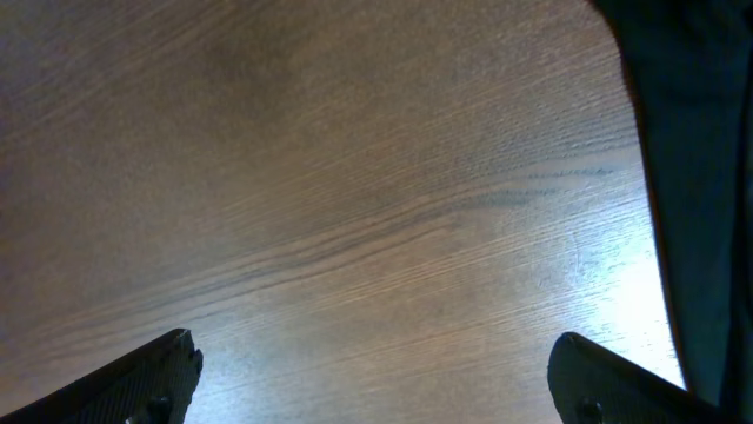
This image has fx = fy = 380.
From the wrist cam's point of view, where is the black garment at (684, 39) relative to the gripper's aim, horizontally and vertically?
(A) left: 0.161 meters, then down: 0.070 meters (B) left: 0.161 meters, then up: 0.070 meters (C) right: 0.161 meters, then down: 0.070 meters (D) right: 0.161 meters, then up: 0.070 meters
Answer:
(D)
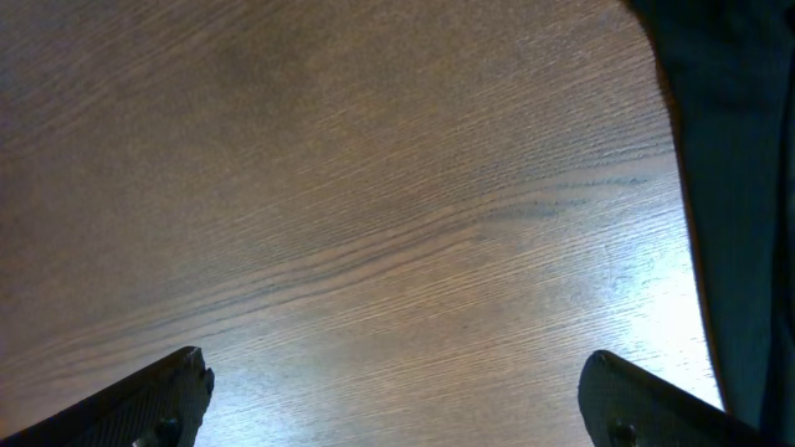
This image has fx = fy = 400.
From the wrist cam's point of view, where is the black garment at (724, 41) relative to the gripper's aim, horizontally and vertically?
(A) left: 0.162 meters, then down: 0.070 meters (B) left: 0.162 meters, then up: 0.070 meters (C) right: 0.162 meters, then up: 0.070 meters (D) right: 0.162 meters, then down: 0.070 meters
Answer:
(C)
